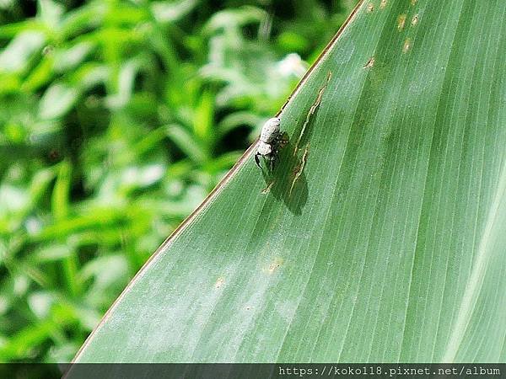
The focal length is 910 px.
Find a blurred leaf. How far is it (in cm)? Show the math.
Pixel: (57, 100)
Edge pixels: (40, 116), (74, 88)
Span in pixels = √((74 − 40)² + (116 − 88)²) = 44 px
Actual span ≈ 2.5 cm
Distance = focal length × actual span / span in pixels = 910 × 2.5 / 44 = 51.7 cm
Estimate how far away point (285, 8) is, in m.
0.554
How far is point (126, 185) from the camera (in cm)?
45.8
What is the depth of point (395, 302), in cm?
22.7
